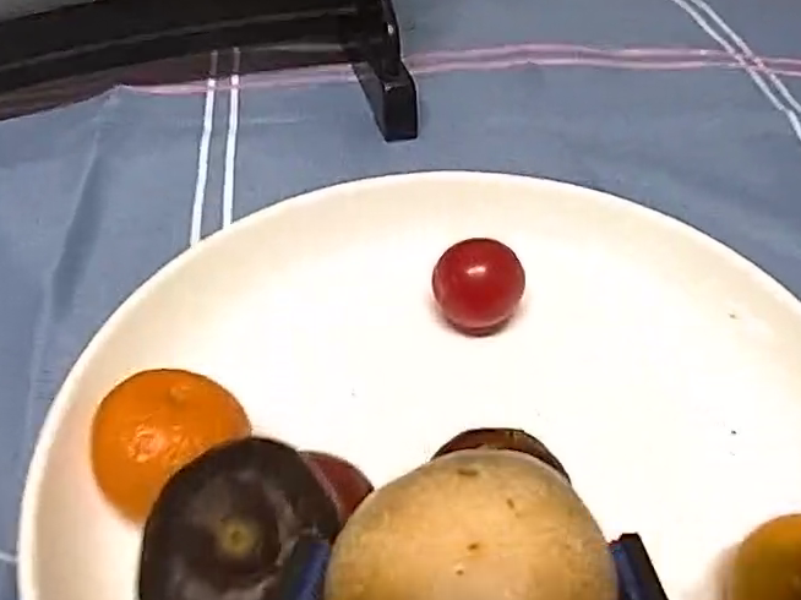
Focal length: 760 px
What's the grasp width for the small red fruit at pixel (478, 283)? No need to be exact.
31 millimeters

Guess how far the tan-brown round fruit at pixel (474, 593) is from the lens. No need to be exact.
96 millimeters

Is the white plate nearer the camera than the black stand, or is it the reverse?
The white plate

distance from the small red fruit at pixel (478, 283) to the tan-brown round fruit at pixel (474, 593)? No need to be exact.
160 millimeters

